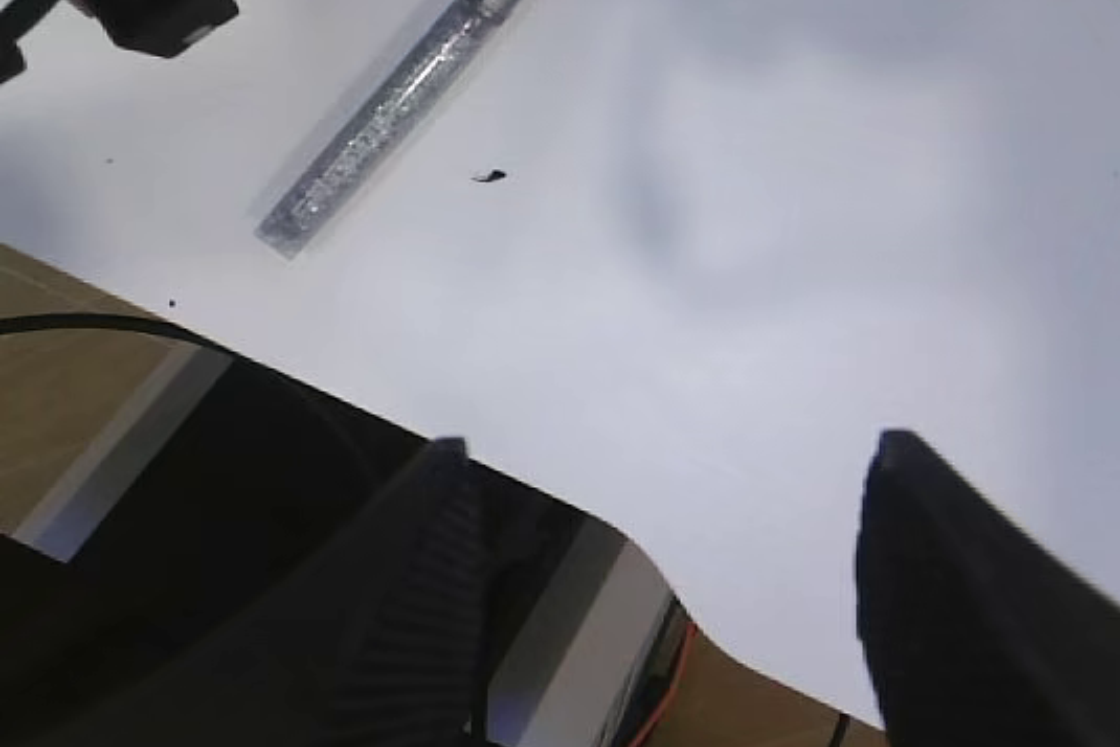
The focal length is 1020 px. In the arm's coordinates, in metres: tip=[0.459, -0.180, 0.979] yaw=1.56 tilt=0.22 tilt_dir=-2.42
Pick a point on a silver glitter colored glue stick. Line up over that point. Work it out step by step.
Silver glitter colored glue stick: at (440, 57)
Spot straight below the gripper: (747, 171)
Error right in the picture ≈ -0.088 m
Error up in the picture ≈ 0.033 m
Picture right, in the arm's axes = (cos(yaw), sin(yaw)) = (cos(1.56), sin(1.56)) = (0.011, 1.000)
Picture up, in the arm's axes = (-sin(yaw), cos(yaw)) = (-1.000, 0.011)
Move = error right × picture right + error up × picture up = -0.088 × (0.011, 1.000) + 0.033 × (-1.000, 0.011) = (-0.034, -0.088) m
Target = tip + move = (0.459, -0.180) + (-0.034, -0.088) = (0.425, -0.268) m
Length of the move = √((-0.034)² + (-0.088)²) = 0.094 m
Lined up before the move (within 0.02 m)? 0.094 ≥ 0.02, so no
